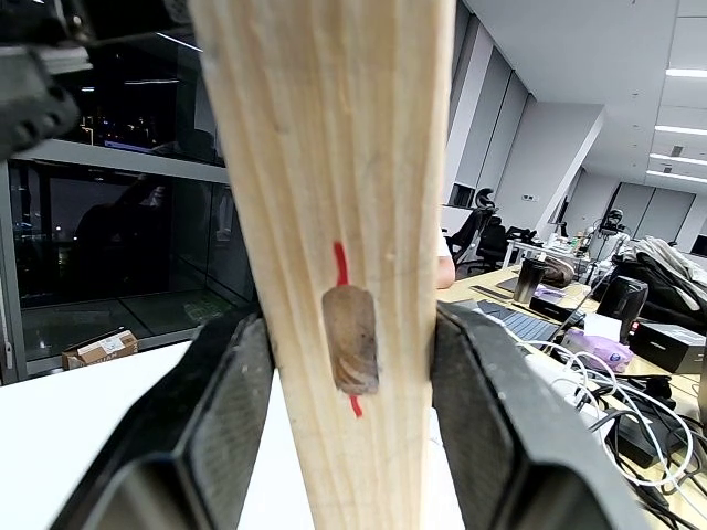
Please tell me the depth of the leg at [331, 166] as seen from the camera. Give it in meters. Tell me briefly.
The camera is separated from the leg at [331, 166] by 0.065 meters.
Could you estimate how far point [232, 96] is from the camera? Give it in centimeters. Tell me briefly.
The z-distance from the camera to point [232, 96] is 6.0 centimeters.
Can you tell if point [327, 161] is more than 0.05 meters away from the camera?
yes
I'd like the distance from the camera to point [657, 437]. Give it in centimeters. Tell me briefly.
Point [657, 437] appears at a camera distance of 54.7 centimeters.
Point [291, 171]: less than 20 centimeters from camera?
yes
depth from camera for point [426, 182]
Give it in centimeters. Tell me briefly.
Measured from the camera, point [426, 182] is 6.6 centimeters away.
